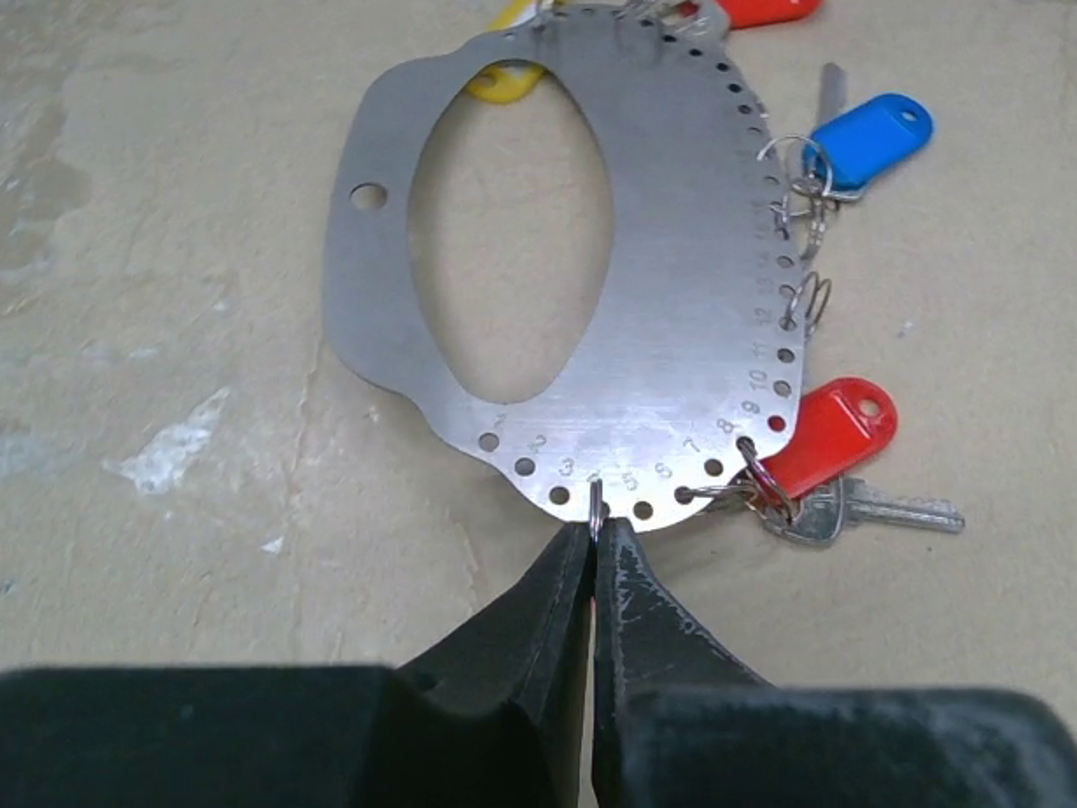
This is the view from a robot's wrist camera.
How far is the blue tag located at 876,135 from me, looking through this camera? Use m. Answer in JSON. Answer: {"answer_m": 0.225}
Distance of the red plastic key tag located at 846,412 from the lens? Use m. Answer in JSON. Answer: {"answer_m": 0.191}
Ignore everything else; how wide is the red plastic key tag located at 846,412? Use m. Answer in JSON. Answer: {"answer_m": 0.021}
